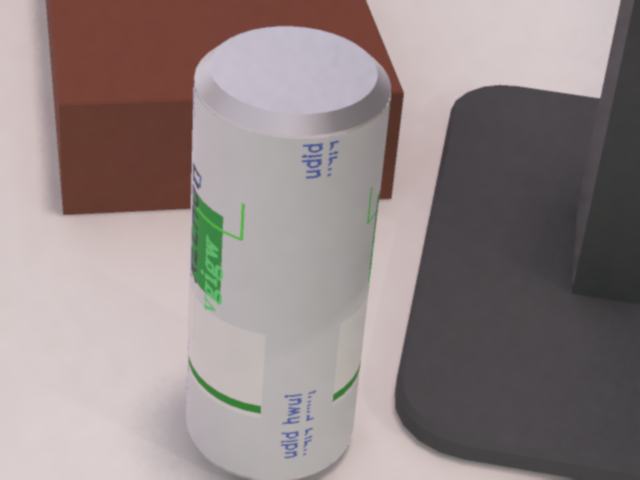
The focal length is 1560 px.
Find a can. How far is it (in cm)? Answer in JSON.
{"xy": [281, 247], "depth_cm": 42.1}
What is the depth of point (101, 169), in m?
0.57
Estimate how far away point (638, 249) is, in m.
0.53
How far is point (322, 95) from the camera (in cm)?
40.8
